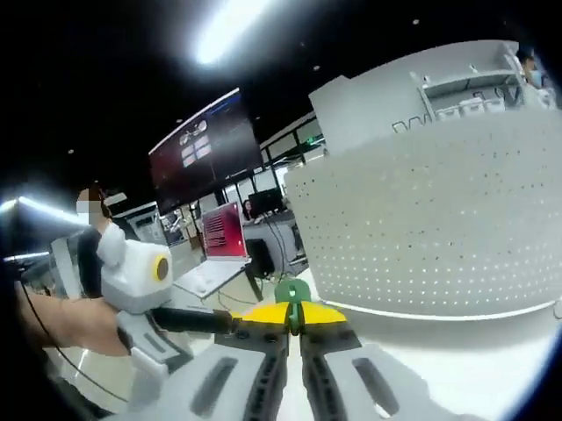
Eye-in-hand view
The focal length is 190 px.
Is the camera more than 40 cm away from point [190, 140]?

yes

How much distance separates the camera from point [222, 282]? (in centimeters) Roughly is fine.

59 cm

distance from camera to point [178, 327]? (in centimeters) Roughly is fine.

13 cm

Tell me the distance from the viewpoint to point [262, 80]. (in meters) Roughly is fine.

2.16 m

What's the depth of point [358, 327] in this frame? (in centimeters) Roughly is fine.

35 cm

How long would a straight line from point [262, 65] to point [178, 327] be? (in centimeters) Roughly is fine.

270 cm

